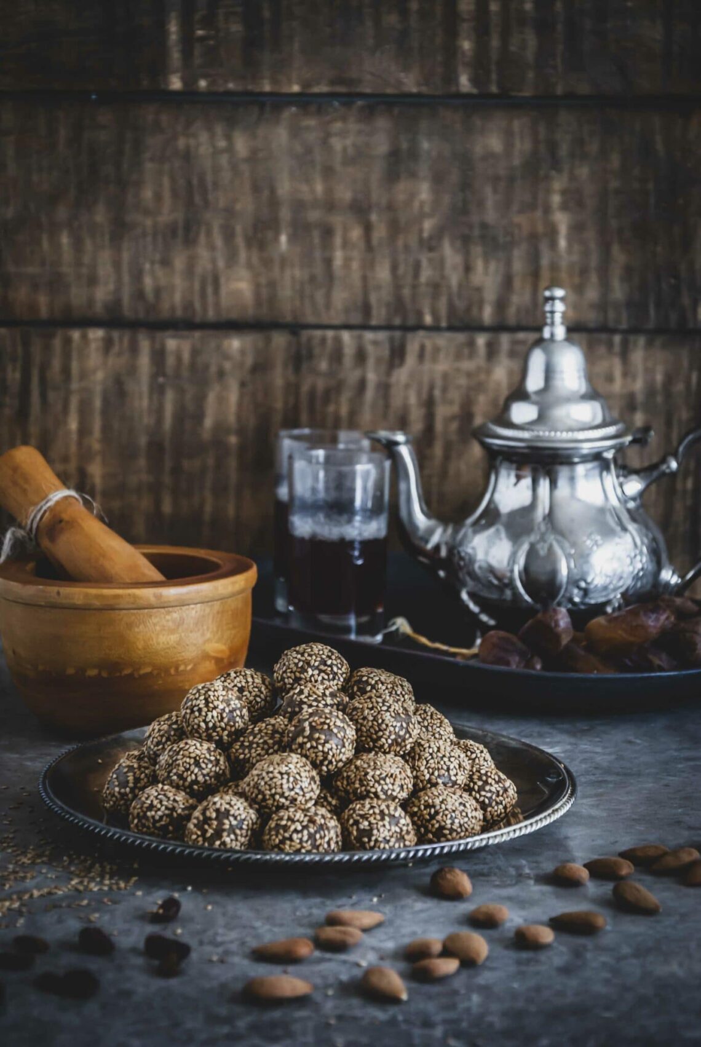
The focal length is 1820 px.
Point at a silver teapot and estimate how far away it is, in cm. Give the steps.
Location: (547, 497)
Edge pixels: (531, 613), (562, 290)
Size in pixels = √((562 - 531)² + (613 - 290)²) = 324 px
Real size ≈ 17.7 cm
Depth = focal length · real size / size in pixels = 1820 · 17.7 / 324 = 99.4 cm
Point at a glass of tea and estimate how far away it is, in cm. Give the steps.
Location: (337, 539)
Edge pixels: (336, 447), (342, 634)
Size in pixels = √((342 - 336)² + (634 - 447)²) = 187 px
Real size ≈ 10.3 cm
Depth = focal length · real size / size in pixels = 1820 · 10.3 / 187 = 100.2 cm
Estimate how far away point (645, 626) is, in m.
0.92
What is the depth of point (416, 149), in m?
1.16
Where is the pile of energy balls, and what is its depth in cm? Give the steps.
Location: (307, 765)
Edge pixels: (118, 762), (505, 775)
Size in pixels = √((505 - 118)² + (775 - 762)²) = 387 px
Real size ≈ 15.9 cm
Depth = focal length · real size / size in pixels = 1820 · 15.9 / 387 = 74.8 cm
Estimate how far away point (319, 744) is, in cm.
74.1
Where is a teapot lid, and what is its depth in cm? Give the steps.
Location: (554, 400)
Edge pixels: (554, 287), (554, 450)
Size in pixels = 450 - 287 = 163 px
Real size ≈ 8.9 cm
Depth = focal length · real size / size in pixels = 1820 · 8.9 / 163 = 99.4 cm
